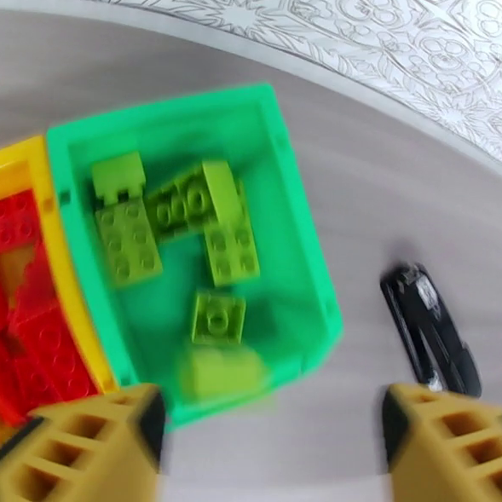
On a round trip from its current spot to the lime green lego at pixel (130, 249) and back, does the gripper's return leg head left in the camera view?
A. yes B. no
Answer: B. no
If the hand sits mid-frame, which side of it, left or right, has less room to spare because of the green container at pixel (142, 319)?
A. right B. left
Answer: B. left
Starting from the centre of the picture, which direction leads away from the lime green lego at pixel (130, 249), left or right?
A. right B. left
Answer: A. right
